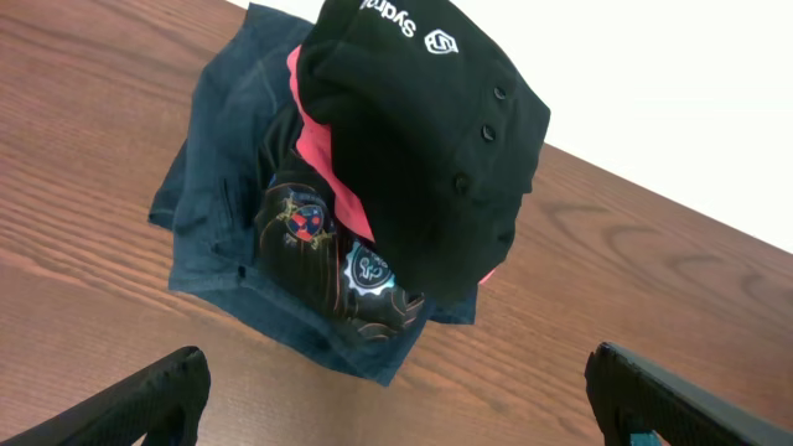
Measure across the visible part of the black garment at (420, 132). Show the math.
Real size ≈ 15.3 cm
Edges: (339, 178), (519, 76)
Size in the image = √((519 - 339)² + (178 - 76)²) = 207 px
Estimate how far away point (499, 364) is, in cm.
42.0
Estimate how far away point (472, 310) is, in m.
0.404
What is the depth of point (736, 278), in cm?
57.8
